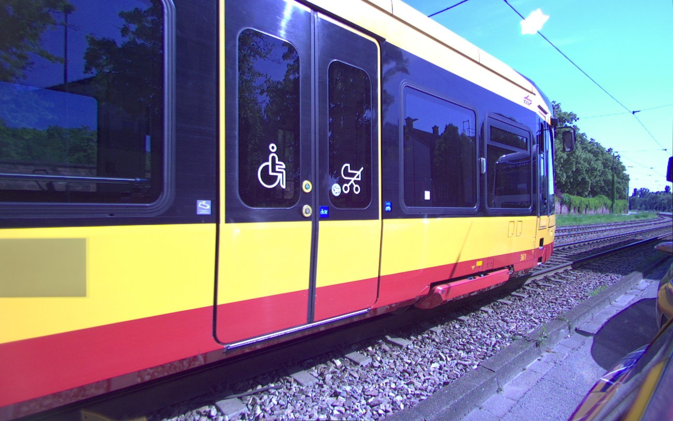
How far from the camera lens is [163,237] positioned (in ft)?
6.51

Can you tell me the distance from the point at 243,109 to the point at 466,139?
9.56 feet

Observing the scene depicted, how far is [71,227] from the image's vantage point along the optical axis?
1.70 metres

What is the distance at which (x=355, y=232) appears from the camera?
296 cm

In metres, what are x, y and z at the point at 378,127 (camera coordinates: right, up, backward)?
(0.86, 1.40, -6.40)

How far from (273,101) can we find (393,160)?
4482 millimetres

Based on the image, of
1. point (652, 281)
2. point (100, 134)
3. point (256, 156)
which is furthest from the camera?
point (652, 281)

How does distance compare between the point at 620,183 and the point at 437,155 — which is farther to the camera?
the point at 620,183

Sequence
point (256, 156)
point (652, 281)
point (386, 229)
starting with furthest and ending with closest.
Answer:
point (652, 281), point (386, 229), point (256, 156)

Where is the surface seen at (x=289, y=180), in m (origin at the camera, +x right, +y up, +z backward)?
(-0.31, 0.18, -2.53)

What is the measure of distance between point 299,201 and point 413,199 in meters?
1.36

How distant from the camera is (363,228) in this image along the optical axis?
303 cm

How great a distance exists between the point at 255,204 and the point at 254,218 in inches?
5.1

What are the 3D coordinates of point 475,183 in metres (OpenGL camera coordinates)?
(2.22, 0.34, -5.40)

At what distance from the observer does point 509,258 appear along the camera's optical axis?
4.88 meters

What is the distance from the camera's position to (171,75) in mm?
2013

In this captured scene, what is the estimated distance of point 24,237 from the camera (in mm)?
1592

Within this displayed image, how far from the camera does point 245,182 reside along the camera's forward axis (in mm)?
2293

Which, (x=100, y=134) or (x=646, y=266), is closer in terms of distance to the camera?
(x=100, y=134)

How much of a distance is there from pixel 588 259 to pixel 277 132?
401 inches

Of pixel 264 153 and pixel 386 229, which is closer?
pixel 264 153

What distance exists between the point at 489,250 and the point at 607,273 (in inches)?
206

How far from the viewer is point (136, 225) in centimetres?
190
